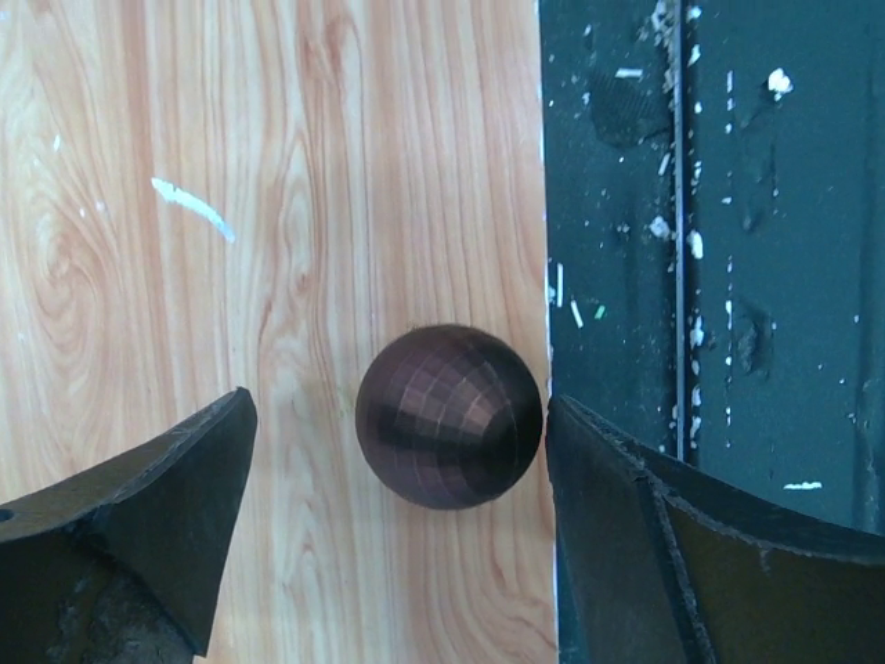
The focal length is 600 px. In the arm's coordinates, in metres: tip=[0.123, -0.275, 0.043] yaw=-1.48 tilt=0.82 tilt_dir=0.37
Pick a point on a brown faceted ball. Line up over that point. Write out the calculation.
Brown faceted ball: at (447, 400)
Where the gripper would land: (397, 407)
Gap right in the image: about 0.015 m
Gap up in the image: about 0.006 m
Image right, in the arm's axes = (cos(yaw), sin(yaw)) = (cos(-1.48), sin(-1.48)) = (0.091, -0.996)
Image up, in the arm's axes = (-sin(yaw), cos(yaw)) = (0.996, 0.091)
Move = gap right * image right + gap up * image up = 0.015 * (0.091, -0.996) + 0.006 * (0.996, 0.091) = (0.007, -0.014) m
New position = tip + move = (0.123, -0.275) + (0.007, -0.014) = (0.130, -0.289) m
Length of the move = sqrt(0.007^2 + (-0.014)^2) = 0.016 m
Lined up already (within 0.02 m)? 0.016 < 0.02, so yes
